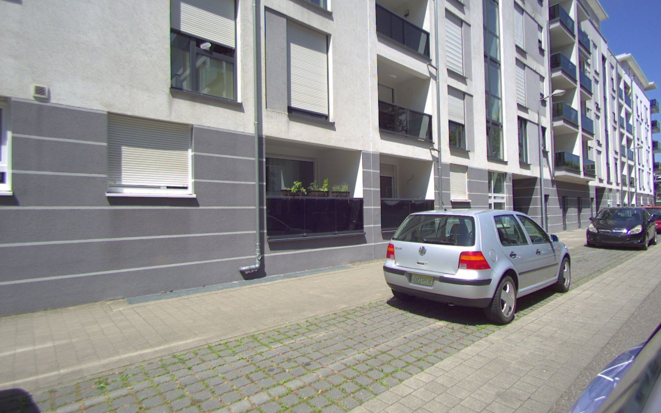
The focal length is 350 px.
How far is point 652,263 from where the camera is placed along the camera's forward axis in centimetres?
897

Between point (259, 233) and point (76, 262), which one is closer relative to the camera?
point (76, 262)

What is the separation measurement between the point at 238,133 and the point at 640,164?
49.2 m

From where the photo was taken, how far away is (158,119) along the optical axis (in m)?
6.33

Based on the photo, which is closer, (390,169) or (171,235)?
(171,235)

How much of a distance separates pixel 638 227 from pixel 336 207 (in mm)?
10650

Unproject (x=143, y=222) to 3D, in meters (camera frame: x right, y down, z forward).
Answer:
(-3.23, 0.27, 6.03)

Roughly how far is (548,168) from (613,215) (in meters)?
5.99

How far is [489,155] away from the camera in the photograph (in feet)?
50.1

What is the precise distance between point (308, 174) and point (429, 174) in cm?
427

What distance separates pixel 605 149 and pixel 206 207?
3361 centimetres

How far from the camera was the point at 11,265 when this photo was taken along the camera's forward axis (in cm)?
488

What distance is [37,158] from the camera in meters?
5.11

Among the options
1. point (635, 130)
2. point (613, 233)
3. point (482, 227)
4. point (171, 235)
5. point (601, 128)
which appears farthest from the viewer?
point (635, 130)

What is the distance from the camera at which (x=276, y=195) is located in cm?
780

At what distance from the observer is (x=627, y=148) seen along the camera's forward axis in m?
35.8

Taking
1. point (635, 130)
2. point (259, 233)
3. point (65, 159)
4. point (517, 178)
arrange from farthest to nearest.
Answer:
1. point (635, 130)
2. point (517, 178)
3. point (259, 233)
4. point (65, 159)

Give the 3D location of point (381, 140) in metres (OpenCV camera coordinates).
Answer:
(1.50, -1.87, 10.29)

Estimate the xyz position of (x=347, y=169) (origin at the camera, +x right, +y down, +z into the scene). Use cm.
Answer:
(48, -104, 1023)

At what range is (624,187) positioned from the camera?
3339 cm

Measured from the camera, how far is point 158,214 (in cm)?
620

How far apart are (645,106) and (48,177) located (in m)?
59.8

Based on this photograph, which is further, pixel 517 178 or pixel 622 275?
pixel 517 178
